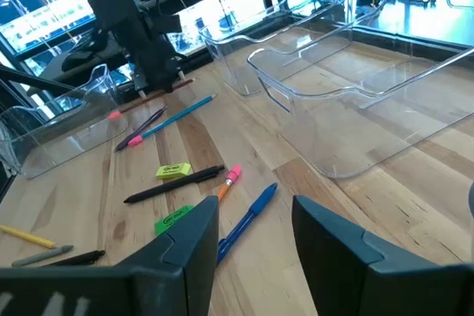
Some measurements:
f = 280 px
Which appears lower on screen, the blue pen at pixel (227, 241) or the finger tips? the blue pen at pixel (227, 241)
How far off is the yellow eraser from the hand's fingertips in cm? 30.6
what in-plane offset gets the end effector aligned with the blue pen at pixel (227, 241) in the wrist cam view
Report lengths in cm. left by 1.5, down by 11.5
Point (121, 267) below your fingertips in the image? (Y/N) Y
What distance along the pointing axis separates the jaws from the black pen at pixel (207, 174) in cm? 23.9
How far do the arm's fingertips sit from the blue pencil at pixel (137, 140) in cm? 44.4
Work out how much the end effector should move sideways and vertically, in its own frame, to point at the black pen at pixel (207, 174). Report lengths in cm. left by 4.2, down by 9.2
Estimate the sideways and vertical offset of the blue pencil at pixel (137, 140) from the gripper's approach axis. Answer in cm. left by 18.2, down by 9.3
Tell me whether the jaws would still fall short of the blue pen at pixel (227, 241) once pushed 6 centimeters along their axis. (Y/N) Y
